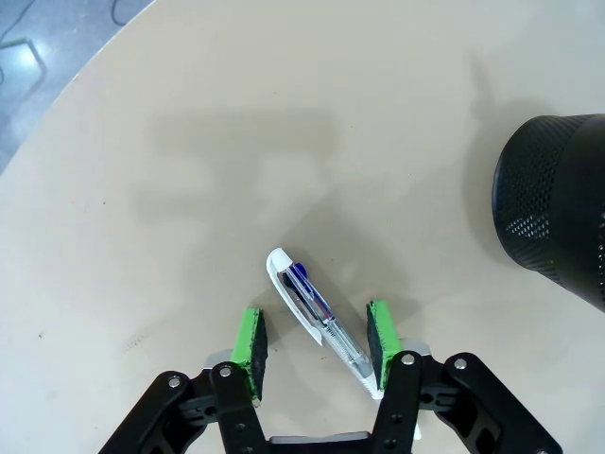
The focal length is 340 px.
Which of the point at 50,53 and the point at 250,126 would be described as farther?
the point at 50,53

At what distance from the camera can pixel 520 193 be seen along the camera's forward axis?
125 mm

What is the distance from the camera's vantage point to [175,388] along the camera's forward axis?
0.311 ft

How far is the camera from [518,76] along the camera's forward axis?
131 mm

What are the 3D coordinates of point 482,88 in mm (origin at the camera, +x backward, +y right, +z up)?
(-133, 83, 66)

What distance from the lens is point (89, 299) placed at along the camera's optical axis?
0.519 feet

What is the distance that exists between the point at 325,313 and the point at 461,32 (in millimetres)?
145

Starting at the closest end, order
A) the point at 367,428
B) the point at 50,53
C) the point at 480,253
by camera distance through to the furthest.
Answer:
1. the point at 480,253
2. the point at 367,428
3. the point at 50,53

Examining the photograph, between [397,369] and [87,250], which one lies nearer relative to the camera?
[397,369]

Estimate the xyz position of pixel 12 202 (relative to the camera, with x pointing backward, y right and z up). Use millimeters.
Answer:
(-146, -166, 16)

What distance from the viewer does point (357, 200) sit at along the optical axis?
14.6 centimetres

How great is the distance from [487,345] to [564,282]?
0.222 feet

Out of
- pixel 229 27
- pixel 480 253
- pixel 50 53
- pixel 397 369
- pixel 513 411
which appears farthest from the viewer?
pixel 50 53

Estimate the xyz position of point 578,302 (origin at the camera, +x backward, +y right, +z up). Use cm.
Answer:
(-15.8, 16.9, -4.3)

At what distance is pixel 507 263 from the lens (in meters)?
0.152

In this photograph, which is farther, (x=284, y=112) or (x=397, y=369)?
(x=284, y=112)

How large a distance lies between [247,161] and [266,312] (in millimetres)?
70

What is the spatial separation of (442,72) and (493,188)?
59mm

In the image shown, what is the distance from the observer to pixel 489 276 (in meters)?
0.154

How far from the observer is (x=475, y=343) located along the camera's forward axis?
0.162m

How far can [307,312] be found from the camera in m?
0.150

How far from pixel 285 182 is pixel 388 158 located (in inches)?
1.77

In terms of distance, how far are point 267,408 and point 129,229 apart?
11.9 centimetres
